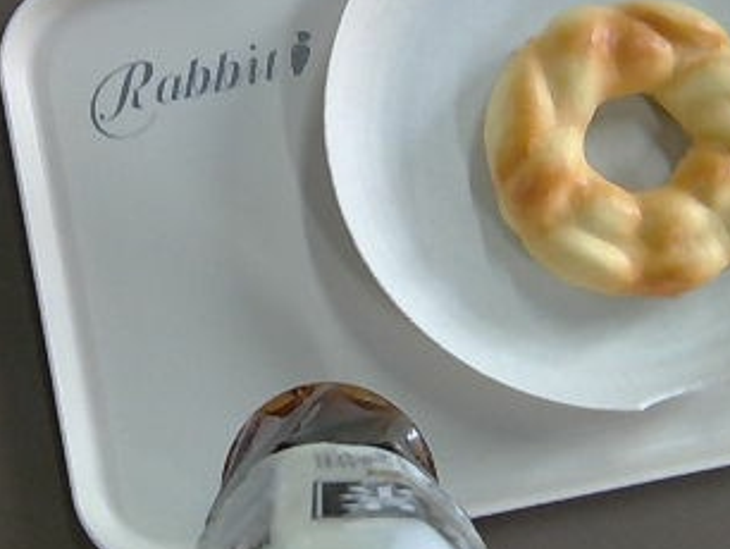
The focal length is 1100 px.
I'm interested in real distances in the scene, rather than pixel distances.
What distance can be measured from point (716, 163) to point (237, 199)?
169mm

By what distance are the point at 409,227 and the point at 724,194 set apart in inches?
4.24

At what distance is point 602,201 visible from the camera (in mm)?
386

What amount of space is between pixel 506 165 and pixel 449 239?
0.037m

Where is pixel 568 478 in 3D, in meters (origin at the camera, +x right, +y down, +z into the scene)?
(0.072, 0.072, 0.407)

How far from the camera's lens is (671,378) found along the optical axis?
39.9 centimetres

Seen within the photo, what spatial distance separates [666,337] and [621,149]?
6.9cm

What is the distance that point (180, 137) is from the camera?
0.409 meters

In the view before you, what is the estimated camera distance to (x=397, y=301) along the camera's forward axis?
382mm

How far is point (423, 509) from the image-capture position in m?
0.206

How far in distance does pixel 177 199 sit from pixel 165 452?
0.305 ft

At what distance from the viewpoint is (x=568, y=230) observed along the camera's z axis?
38.5 centimetres

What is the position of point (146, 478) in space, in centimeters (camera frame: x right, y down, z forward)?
(-7.9, 7.4, 40.1)

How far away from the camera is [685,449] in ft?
1.345

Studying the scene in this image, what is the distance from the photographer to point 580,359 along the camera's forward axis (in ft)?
1.328

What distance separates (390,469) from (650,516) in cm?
21.5

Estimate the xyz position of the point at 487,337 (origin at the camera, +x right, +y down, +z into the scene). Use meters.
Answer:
(0.043, 0.022, 0.401)

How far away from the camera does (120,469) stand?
1.316 feet
